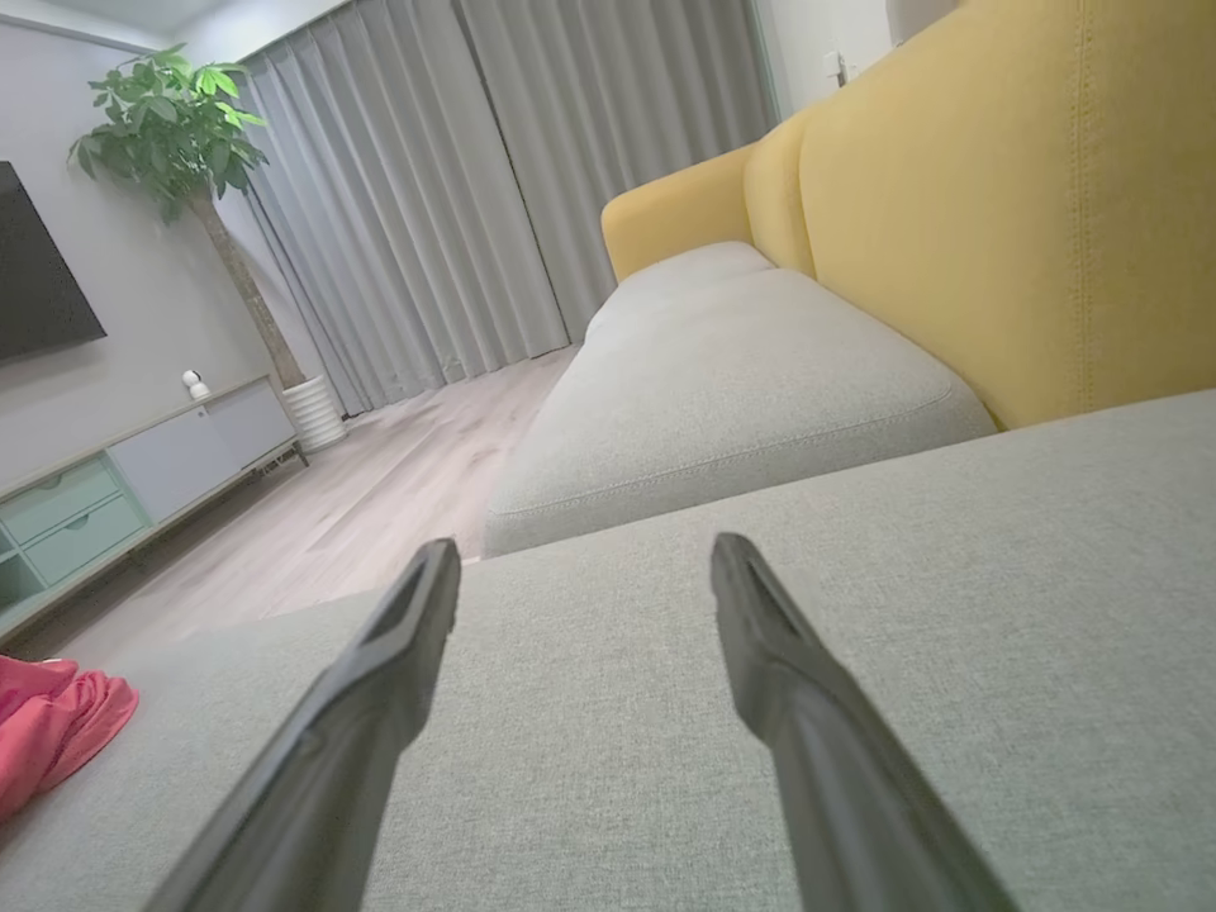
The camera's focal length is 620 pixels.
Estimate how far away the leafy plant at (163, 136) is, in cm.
282.6
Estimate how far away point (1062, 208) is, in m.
0.47
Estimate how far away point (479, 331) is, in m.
3.92
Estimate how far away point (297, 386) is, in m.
3.41
